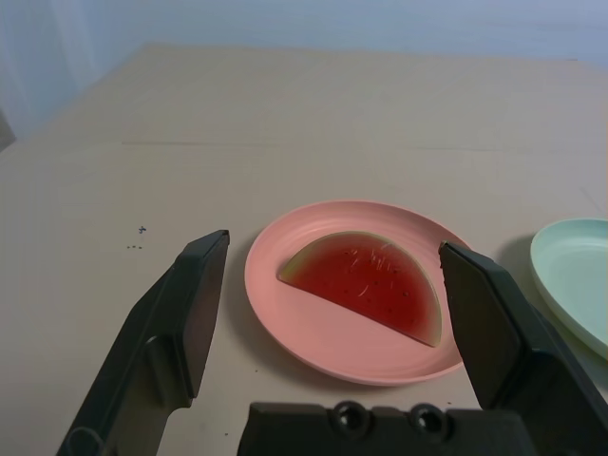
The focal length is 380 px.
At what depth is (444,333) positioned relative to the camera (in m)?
0.252

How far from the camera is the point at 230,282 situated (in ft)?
0.966

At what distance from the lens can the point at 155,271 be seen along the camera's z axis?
0.996 ft

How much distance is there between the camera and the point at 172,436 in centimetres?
20.5
